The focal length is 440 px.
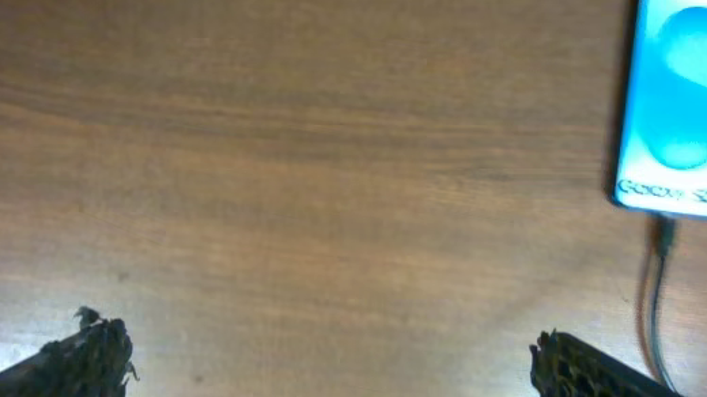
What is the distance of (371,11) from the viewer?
0.28m

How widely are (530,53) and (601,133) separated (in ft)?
0.23

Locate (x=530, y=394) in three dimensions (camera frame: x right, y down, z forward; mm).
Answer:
(115, 127, 288)

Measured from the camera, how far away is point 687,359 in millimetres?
291

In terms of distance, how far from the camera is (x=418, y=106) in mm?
286

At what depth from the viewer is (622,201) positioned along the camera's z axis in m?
0.28

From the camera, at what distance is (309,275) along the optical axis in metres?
0.28

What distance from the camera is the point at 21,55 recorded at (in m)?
0.28

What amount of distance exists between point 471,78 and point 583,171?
3.75 inches

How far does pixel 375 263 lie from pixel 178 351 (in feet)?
0.46

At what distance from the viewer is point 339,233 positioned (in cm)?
28.4

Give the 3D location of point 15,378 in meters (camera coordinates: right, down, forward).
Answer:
(-0.055, 0.029, 0.069)

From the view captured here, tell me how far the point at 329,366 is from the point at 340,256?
71 mm

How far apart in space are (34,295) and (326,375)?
0.642 ft

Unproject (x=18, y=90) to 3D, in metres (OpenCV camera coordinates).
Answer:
(-0.217, -0.070, 0.277)

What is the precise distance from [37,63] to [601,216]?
0.38 meters

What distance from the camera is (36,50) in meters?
0.28

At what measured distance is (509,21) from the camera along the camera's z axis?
0.29 meters
